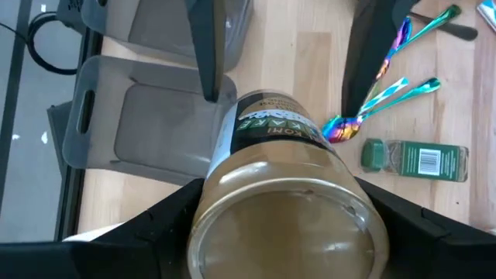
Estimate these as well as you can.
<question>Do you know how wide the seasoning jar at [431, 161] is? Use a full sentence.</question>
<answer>The seasoning jar at [431, 161] is roughly 3.9 cm across.</answer>
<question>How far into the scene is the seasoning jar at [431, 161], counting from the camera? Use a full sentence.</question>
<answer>The range from the camera to the seasoning jar at [431, 161] is 28.4 cm.</answer>
